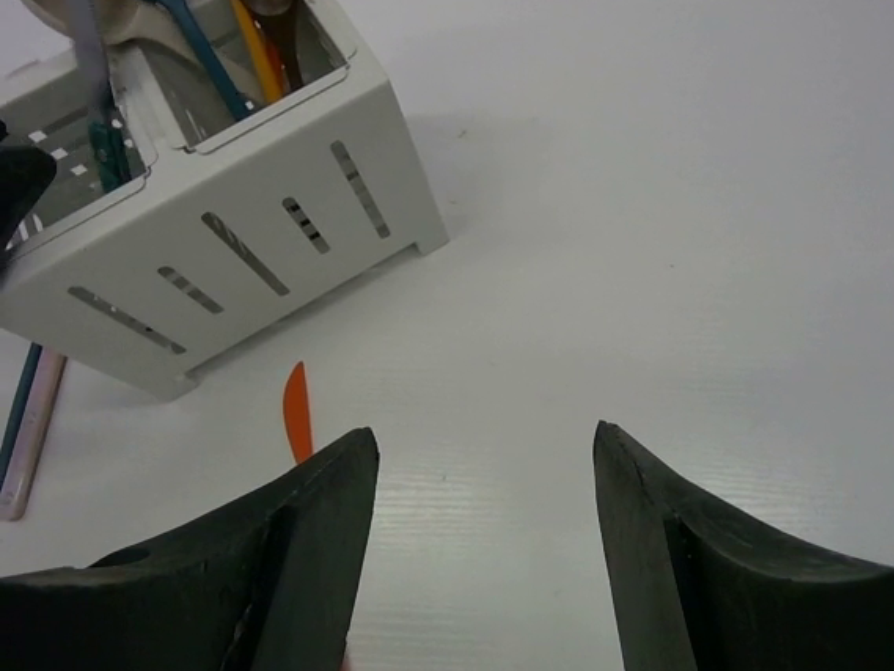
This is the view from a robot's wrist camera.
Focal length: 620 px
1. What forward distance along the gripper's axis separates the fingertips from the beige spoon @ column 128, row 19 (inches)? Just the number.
7.8
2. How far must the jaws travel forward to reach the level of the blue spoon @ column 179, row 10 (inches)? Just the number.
8.0
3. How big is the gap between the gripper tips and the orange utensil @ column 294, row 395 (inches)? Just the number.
9.0
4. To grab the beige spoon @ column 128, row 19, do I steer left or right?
left
